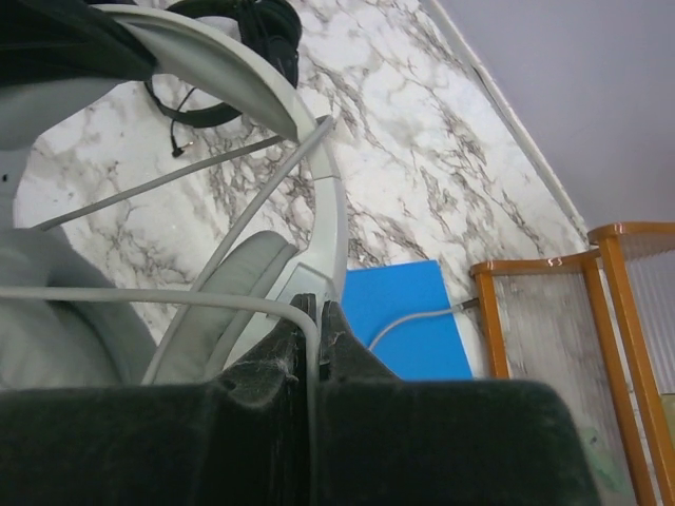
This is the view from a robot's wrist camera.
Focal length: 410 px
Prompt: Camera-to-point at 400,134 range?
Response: From where the picture was taken, the point at 400,134 is about 21.1 inches away.

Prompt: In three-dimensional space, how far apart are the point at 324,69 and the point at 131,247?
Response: Between the point at 324,69 and the point at 131,247, the distance is 12.6 inches.

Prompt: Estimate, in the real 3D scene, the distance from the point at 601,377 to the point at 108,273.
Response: The estimated distance from the point at 108,273 to the point at 601,377 is 23.1 inches.

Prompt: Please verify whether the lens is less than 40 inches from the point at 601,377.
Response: yes

